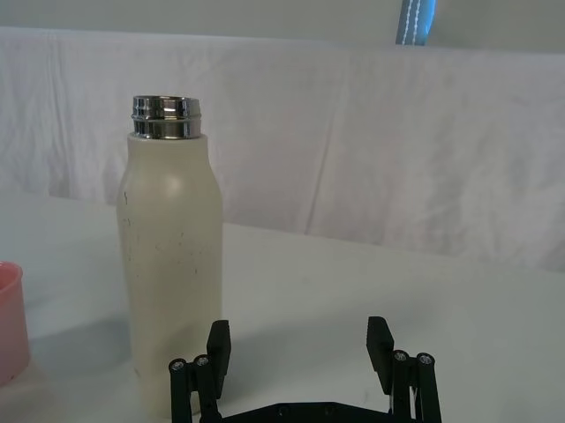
Range to the spot at pixel (365, 29)? Answer: 72.9 cm
How far away from the viewer does the spot at pixel (339, 80) sit? Answer: 54.8 cm
Work out how far the spot at pixel (541, 348) is from the camera's viewpoint. Answer: 35.6 cm
what is distance of the spot at pixel (508, 97) to the camera Answer: 51.3 cm
Let me check the distance from the spot at pixel (339, 80) to the spot at pixel (541, 348). Answer: 43.9 cm
Which is closest to the camera between the spot at pixel (282, 382) and the spot at pixel (478, 145)? Answer: the spot at pixel (282, 382)
